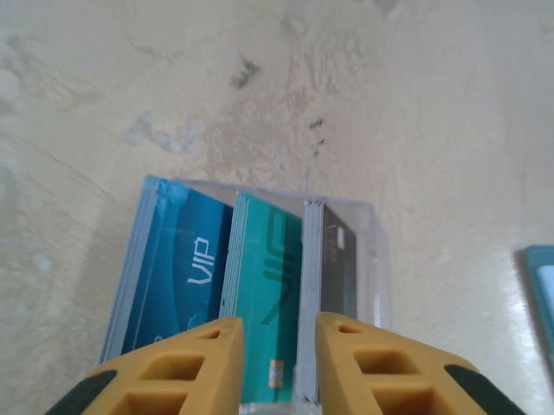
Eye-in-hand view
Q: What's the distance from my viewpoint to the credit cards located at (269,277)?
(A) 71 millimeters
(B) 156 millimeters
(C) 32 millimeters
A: B
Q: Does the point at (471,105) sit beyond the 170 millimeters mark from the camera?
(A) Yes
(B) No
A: A
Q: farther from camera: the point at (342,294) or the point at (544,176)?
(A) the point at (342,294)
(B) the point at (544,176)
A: B
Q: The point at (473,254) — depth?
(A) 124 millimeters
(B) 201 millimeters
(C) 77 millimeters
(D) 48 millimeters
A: B
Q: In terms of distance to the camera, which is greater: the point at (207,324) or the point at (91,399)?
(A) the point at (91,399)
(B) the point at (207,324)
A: B
